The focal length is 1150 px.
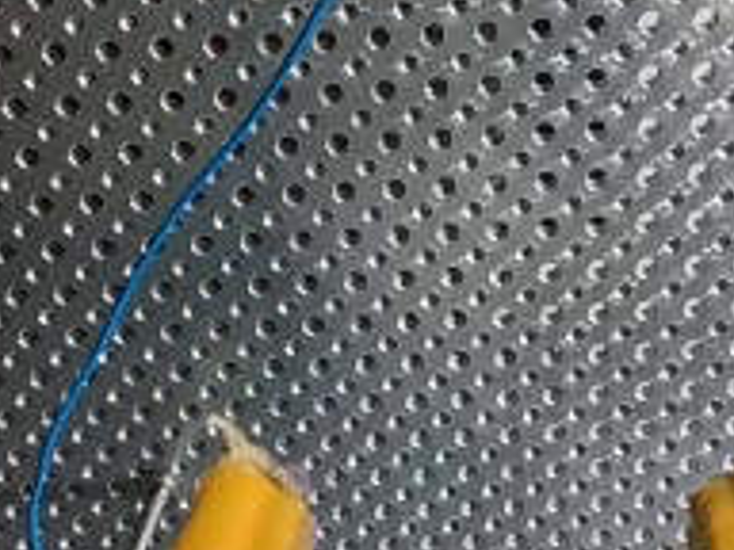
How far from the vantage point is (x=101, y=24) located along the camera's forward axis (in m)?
0.44

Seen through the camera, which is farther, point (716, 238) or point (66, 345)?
point (66, 345)

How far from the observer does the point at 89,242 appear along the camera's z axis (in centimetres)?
47.9

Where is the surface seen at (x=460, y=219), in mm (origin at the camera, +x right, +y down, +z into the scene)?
(37, -22, 459)

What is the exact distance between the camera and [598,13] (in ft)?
1.36

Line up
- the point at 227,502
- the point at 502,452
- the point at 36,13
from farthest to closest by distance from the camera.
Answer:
1. the point at 502,452
2. the point at 36,13
3. the point at 227,502

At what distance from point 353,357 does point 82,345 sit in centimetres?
11.4

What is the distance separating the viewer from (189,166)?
1.505 feet

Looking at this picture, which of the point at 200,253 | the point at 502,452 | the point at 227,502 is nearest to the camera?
the point at 227,502

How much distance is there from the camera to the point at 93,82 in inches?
17.73

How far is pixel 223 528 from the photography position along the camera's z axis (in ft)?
0.39

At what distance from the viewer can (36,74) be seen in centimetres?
45.2

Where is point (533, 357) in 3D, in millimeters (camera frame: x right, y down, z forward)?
(71, 35, 484)

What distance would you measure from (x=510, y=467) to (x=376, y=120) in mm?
174

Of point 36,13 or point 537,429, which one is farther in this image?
point 537,429

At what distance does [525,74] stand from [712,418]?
177 mm

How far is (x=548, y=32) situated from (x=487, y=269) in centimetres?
9.9

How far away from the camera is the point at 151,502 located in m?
0.52

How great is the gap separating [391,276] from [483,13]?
0.11m

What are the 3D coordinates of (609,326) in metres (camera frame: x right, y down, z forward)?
(0.102, 0.022, 0.475)

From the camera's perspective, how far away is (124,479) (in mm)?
533

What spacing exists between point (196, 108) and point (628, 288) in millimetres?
186
